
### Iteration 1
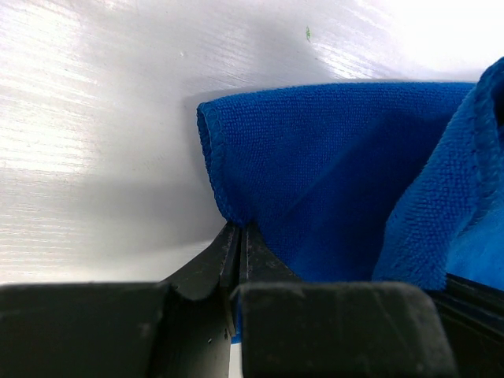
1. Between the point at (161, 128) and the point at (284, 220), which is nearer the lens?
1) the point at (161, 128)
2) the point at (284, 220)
1
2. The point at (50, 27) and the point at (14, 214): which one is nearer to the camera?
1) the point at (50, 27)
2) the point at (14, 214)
1

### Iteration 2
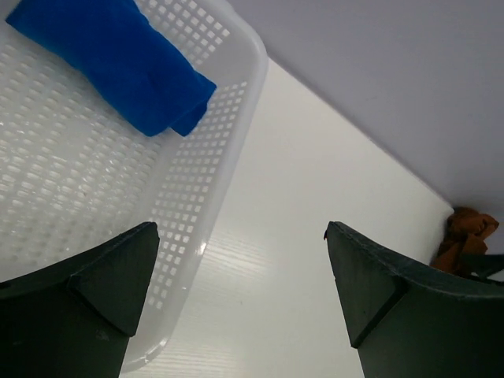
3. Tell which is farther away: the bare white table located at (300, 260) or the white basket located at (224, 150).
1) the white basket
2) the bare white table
2
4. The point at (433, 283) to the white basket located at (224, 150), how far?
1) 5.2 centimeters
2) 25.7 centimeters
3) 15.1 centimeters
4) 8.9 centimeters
2
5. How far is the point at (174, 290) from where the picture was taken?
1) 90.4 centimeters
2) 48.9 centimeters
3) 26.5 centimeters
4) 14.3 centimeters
3

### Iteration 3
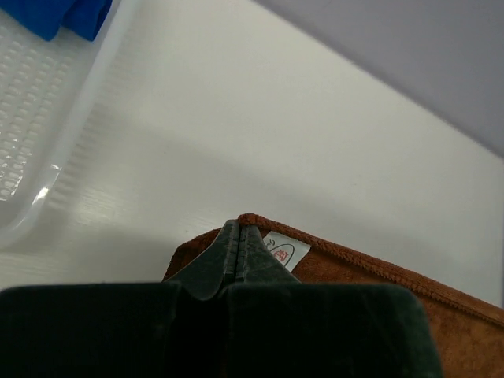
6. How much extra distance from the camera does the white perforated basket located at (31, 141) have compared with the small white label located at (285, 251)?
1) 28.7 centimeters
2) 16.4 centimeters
2

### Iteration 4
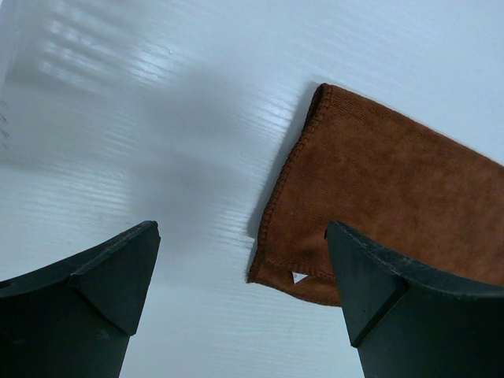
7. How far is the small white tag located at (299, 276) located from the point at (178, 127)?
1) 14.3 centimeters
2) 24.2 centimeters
1
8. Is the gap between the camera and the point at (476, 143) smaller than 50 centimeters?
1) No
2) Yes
2
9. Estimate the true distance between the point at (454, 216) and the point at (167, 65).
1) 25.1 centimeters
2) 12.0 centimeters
1
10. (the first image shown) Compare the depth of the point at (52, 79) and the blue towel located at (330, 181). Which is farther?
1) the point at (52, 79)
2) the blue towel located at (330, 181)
2
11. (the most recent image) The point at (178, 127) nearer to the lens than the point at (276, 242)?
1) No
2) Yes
2

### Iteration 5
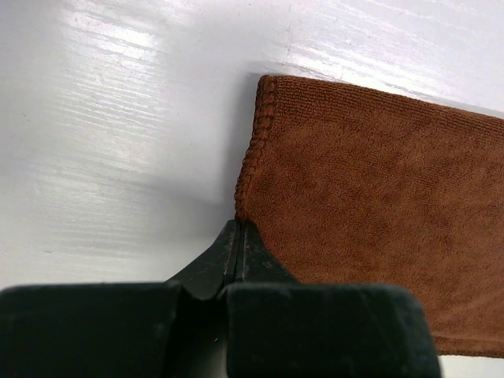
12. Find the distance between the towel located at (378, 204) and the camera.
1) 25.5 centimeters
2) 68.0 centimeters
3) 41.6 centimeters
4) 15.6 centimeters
4

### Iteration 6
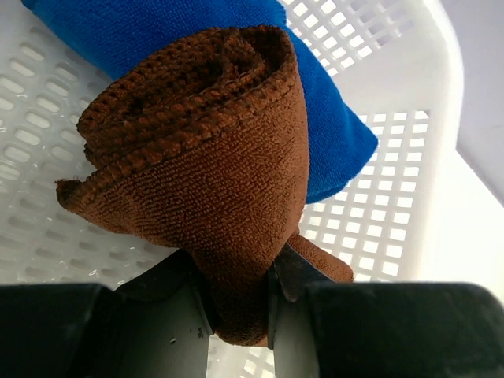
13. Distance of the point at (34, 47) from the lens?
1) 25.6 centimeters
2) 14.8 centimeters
2
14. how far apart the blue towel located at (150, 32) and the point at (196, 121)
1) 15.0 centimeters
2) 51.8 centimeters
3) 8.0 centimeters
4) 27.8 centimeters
3
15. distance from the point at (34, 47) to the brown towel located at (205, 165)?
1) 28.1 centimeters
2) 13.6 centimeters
2
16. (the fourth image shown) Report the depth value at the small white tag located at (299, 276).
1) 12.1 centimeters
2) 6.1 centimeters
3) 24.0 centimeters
3
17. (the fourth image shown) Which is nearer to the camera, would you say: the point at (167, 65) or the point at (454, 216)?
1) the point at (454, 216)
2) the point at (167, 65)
2
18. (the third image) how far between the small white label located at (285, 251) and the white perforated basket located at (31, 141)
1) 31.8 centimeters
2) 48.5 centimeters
1
